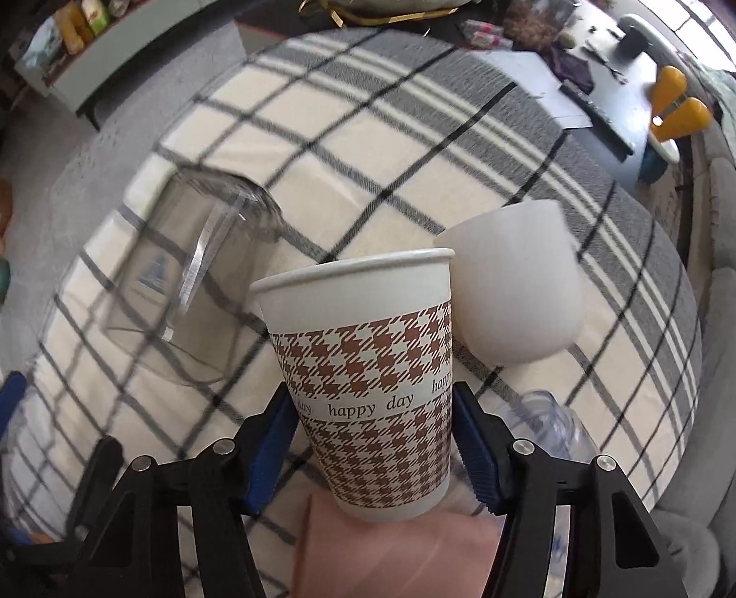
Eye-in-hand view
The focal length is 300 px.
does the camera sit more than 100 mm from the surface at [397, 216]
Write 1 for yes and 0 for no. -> 1
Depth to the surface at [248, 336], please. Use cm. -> 16.1
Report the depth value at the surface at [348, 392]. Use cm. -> 8.1
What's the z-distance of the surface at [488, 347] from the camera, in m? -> 0.131
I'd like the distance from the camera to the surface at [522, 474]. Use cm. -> 6.2
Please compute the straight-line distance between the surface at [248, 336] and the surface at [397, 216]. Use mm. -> 111
